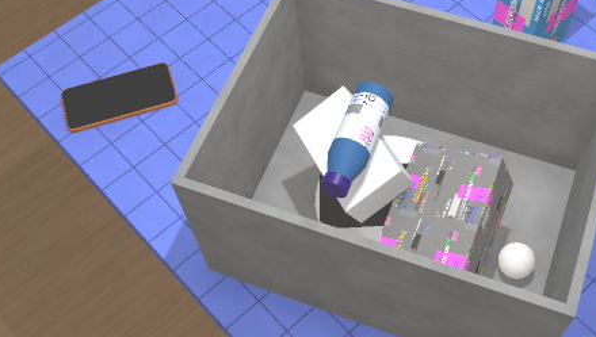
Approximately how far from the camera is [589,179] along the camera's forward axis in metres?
0.794

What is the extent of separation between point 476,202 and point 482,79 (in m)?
0.172

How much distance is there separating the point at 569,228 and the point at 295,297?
32.5 cm

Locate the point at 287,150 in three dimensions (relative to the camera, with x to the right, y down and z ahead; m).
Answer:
(-0.013, -0.023, 1.029)

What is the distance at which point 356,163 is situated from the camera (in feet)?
2.616

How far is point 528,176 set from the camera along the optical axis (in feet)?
3.223

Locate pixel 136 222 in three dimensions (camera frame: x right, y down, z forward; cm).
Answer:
(-20.6, 6.9, 99.4)

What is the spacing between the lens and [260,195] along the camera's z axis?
0.997 m

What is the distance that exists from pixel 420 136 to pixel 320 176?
159 mm

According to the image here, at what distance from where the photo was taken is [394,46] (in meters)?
0.919

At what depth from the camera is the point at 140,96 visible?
1.085 m

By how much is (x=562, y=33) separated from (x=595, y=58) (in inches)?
11.53

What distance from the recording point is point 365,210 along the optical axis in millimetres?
850

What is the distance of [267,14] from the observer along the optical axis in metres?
0.866

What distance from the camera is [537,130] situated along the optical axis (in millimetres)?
944

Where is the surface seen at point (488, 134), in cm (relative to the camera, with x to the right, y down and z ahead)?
(24.8, -4.4, 99.2)
